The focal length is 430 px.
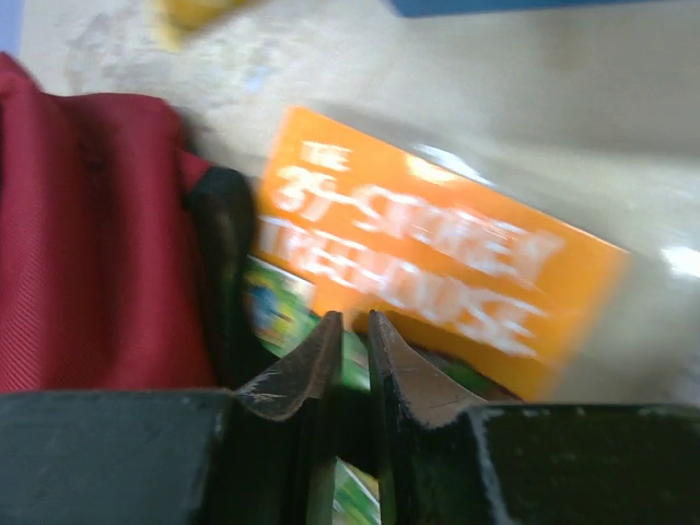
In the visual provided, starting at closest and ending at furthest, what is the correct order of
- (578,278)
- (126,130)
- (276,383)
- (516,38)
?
(276,383) → (578,278) → (516,38) → (126,130)

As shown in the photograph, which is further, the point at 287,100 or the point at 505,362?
the point at 287,100

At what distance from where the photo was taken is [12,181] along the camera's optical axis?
0.488 ft

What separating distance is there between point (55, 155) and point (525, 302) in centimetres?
17.1

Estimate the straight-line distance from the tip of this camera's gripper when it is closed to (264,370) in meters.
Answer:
0.048

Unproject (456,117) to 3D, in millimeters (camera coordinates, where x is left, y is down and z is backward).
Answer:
(-35, -55, -154)

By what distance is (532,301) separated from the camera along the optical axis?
124 millimetres

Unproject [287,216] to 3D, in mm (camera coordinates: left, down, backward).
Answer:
(27, -20, -165)

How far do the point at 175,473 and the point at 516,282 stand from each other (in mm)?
113

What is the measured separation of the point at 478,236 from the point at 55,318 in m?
0.135

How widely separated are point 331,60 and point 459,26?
5.4 cm

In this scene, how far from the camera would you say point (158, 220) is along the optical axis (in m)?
0.164

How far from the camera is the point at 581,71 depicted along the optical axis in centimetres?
13.5

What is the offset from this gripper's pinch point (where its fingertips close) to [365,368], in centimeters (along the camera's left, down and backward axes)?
(-0.4, 1.6, -0.1)

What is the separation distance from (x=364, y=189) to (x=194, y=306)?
0.078 meters

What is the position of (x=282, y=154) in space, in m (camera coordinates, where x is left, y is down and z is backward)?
(0.029, -0.044, -0.165)

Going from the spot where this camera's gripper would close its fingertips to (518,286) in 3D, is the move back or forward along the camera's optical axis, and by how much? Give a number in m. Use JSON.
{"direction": "back", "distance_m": 0.024}

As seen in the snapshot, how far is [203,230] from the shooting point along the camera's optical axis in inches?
6.70

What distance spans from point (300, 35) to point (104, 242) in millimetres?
119

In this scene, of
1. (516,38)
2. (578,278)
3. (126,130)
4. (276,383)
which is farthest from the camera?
(126,130)

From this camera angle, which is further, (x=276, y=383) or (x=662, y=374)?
(x=662, y=374)

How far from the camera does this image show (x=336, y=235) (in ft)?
0.507

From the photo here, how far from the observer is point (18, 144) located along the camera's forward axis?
0.153 metres

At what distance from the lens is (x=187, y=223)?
173mm

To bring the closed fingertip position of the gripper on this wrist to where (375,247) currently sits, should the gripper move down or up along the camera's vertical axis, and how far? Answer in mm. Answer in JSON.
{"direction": "up", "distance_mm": 25}

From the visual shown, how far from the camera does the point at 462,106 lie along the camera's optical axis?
153mm

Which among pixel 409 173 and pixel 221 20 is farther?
pixel 221 20
